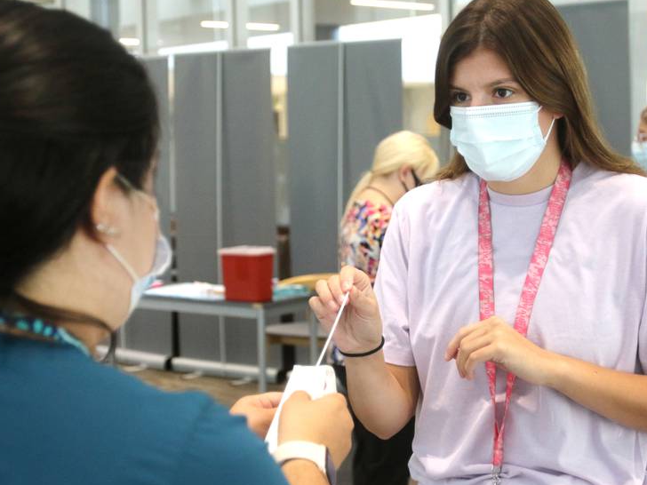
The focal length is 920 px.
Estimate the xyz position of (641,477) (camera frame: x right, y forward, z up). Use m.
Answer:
(0.51, 1.47, -0.37)

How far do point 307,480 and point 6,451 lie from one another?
0.37 metres

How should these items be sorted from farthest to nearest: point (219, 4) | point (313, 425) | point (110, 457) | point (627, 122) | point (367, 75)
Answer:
point (219, 4)
point (367, 75)
point (627, 122)
point (313, 425)
point (110, 457)

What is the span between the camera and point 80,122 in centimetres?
81

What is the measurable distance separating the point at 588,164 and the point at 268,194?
5073mm

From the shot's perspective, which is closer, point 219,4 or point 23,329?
point 23,329

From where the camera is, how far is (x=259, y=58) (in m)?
6.60

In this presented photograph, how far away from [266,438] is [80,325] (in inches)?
15.6

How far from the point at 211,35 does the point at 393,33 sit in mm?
1677

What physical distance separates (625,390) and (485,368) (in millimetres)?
225

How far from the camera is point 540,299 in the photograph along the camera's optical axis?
59.3 inches

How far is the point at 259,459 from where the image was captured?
0.85 meters

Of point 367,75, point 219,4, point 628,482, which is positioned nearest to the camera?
point 628,482

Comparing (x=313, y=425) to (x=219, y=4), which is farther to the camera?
(x=219, y=4)

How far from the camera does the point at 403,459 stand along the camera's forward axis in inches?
140

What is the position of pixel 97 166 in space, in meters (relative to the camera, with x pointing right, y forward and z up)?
(-0.21, 0.83, 0.07)

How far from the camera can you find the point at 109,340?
3.60 feet

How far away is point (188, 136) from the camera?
697 cm

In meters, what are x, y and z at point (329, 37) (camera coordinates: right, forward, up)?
(0.04, 6.83, 1.52)

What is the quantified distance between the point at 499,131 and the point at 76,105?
37.0 inches

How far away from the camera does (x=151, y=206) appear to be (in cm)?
95

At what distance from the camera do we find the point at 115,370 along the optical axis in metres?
0.85

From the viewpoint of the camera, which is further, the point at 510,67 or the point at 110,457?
the point at 510,67
